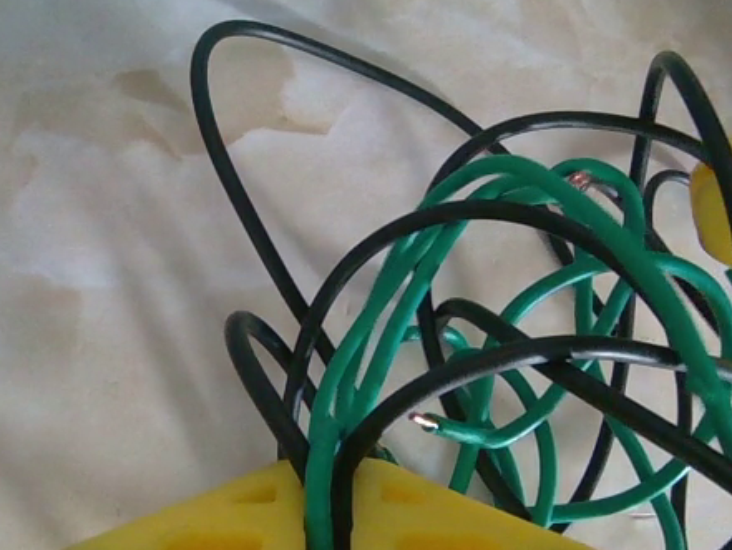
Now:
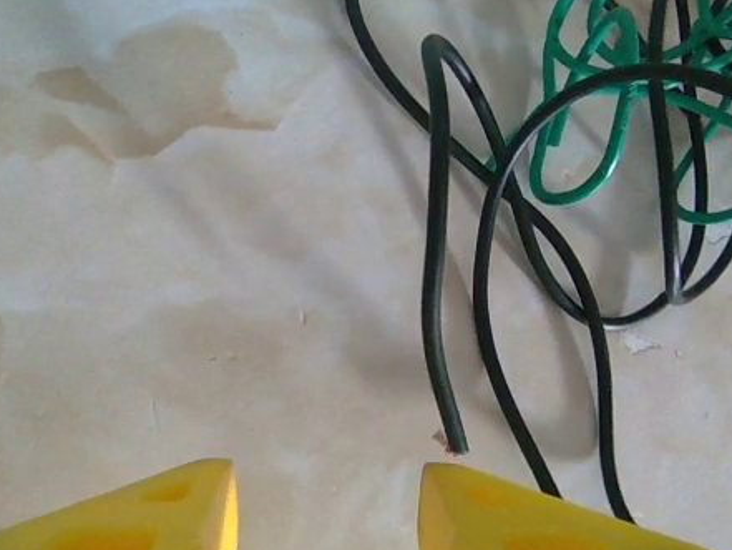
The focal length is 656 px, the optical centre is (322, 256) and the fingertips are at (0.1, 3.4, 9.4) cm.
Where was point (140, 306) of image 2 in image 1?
[202, 288]
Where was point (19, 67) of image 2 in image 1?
[100, 68]
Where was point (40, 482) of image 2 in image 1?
[111, 442]
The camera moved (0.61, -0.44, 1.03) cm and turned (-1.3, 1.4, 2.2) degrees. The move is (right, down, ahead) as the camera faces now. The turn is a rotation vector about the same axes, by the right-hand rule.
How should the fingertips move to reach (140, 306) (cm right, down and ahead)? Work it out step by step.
Match in image 1: (202, 288)
Lens distortion: small
Without the rotation = (202, 288) rotated by (1.3, -1.4, -2.2) degrees = (187, 278)
Disparity in x = 187 - 140 = 47 px
Pixels from centre = 187 - 322 = -135 px
Depth = (focal length × move right - pixels from centre × move ahead) / disparity = (656 × 0.61 - (-135) × 1.03) / 47 = (400.16 - (-139.05)) / 47 = 539.21 / 47 = 11.5 cm
Right of the camera = (x - centre x) × depth / focal length = (140 - 322) × 11.5 / 656 = -3.2 cm
Down from the camera = (y - centre y) × depth / focal length = (306 - 256) × 11.5 / 656 = 0.9 cm
Offset = (right, down, depth) - fingertips = (-3.2, 0.9, 11.5) - (0.1, 3.4, 9.4) = (-3.3, -2.5, 2.1) cm
Between the fingers? no
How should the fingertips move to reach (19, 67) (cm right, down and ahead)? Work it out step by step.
Match in image 1: (100, 68)
Lens distortion: small
Without the rotation = (100, 68) rotated by (1.3, -1.4, -2.2) degrees = (73, 59)
Disparity in x = 73 - 19 = 54 px
Pixels from centre = 73 - 322 = -249 px
Depth = (focal length × move right - pixels from centre × move ahead) / disparity = (656 × 0.61 - (-249) × 1.03) / 54 = (400.16 - (-256.47)) / 54 = 656.63 / 54 = 12.2 cm
Right of the camera = (x - centre x) × depth / focal length = (19 - 322) × 12.2 / 656 = -5.6 cm
Down from the camera = (y - centre y) × depth / focal length = (67 - 256) × 12.2 / 656 = -3.5 cm
Offset = (right, down, depth) - fingertips = (-5.6, -3.5, 12.2) - (0.1, 3.4, 9.4) = (-5.7, -6.9, 2.8) cm
Between the fingers? no
